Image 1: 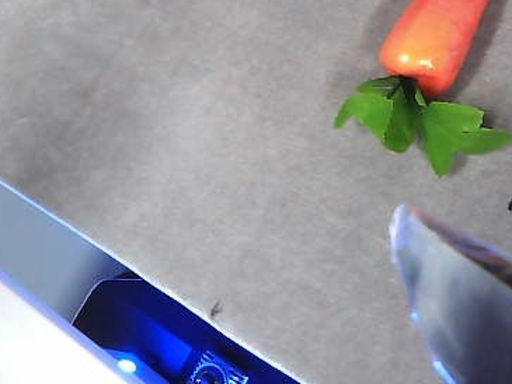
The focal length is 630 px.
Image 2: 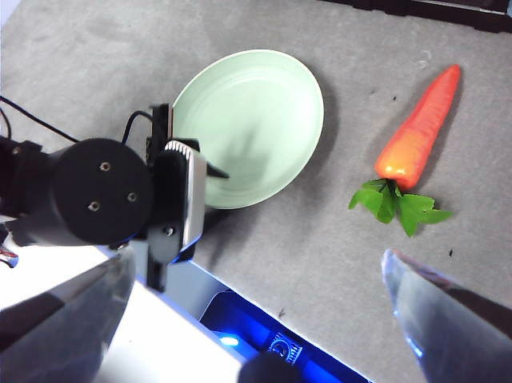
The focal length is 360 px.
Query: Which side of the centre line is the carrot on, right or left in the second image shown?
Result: right
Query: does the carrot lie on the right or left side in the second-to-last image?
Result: right
